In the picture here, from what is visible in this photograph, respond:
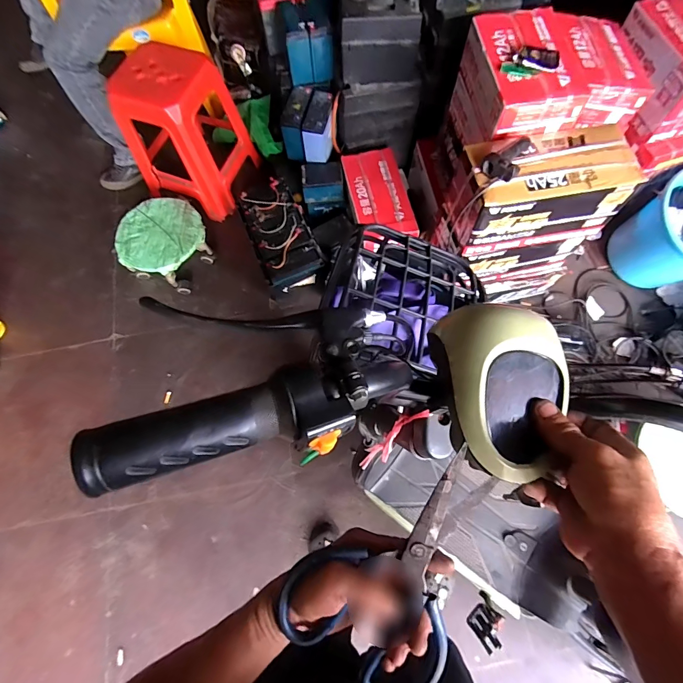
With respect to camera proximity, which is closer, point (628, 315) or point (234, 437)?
point (234, 437)

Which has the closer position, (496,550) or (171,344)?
(496,550)

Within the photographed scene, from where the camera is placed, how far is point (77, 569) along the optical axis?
3.757 ft

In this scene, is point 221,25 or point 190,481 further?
point 221,25

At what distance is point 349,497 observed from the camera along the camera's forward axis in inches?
47.54

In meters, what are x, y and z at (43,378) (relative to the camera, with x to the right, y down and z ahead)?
(-1.030, 0.130, 1.321)

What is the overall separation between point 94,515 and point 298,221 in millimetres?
1173

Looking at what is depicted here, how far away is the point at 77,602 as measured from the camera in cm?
112.3

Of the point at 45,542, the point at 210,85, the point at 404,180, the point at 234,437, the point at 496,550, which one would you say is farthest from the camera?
the point at 404,180

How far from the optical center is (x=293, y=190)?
59.57 inches

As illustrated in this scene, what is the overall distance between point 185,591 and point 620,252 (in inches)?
69.00

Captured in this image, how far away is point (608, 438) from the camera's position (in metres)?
0.31

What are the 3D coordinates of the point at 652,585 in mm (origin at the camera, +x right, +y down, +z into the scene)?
(179, 140, 219)

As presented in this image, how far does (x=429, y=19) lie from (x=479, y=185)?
0.62 meters

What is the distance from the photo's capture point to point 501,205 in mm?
877

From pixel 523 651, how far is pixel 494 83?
1455 millimetres

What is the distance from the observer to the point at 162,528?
1174mm

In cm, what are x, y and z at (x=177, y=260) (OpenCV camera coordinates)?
(-56.8, -28.0, 132.2)

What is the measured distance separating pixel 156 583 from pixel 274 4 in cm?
180.7

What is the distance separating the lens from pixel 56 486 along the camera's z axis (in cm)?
133.5

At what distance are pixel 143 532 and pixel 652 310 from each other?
185.5 centimetres

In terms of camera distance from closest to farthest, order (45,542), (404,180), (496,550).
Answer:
(496,550) < (45,542) < (404,180)

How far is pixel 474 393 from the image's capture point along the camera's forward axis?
31.0 cm
